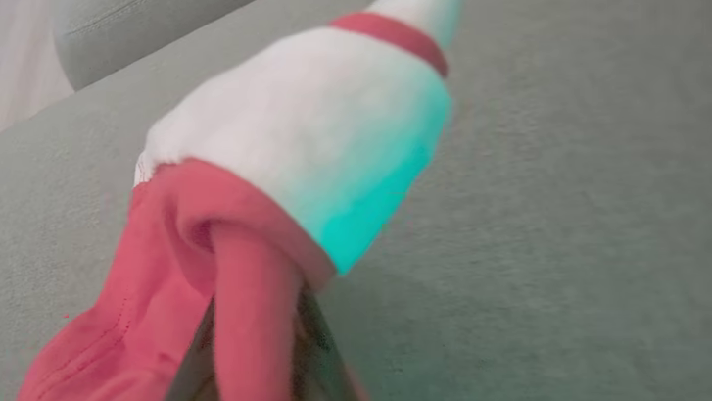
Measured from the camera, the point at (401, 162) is 8 centimetres away.
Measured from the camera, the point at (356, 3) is 30 centimetres away.
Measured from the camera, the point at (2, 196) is 32 centimetres away.
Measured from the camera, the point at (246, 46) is 32 centimetres away.
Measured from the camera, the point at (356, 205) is 8 centimetres away.
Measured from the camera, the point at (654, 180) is 20 centimetres away.
